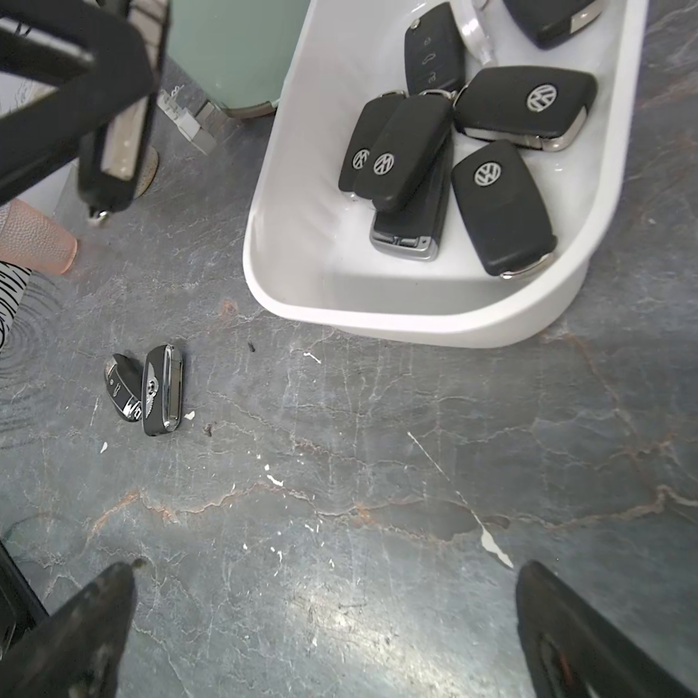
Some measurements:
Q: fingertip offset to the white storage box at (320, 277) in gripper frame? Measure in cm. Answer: 0.5 cm left, 1.6 cm up and 17.2 cm forward
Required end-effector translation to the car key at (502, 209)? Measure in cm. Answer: 8.2 cm right, 6.0 cm up and 13.0 cm forward
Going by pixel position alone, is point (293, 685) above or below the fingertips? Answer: below
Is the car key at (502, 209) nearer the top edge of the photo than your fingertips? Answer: yes
